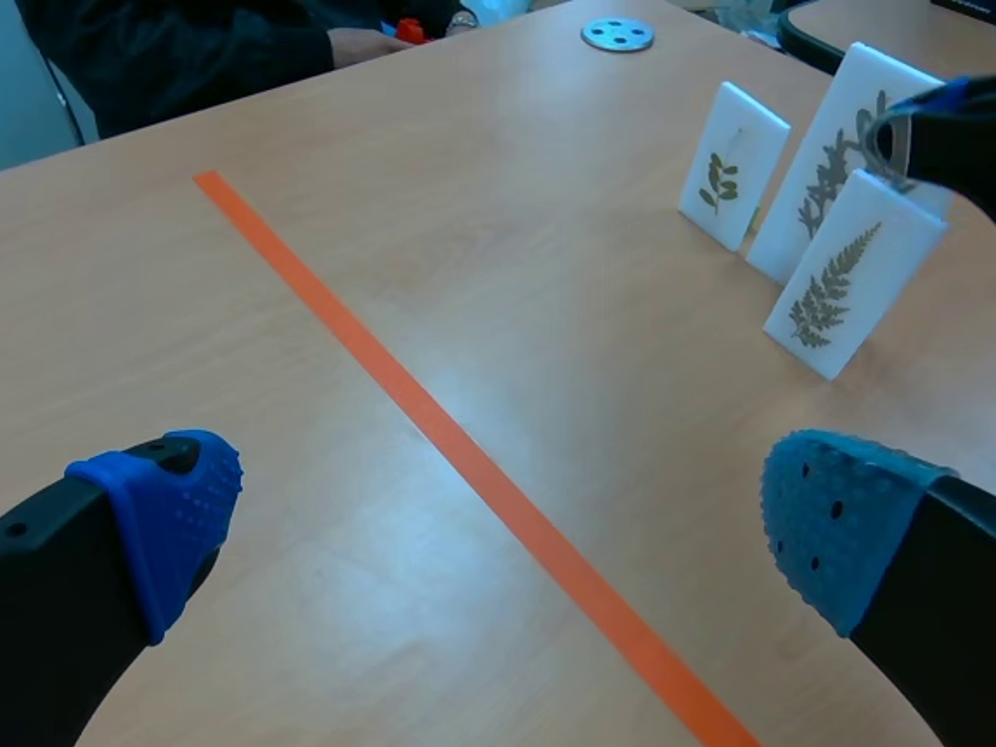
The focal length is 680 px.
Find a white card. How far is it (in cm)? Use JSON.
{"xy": [743, 139], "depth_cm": 44.3}
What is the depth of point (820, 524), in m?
0.094
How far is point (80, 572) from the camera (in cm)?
7.7
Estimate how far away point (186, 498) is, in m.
0.093
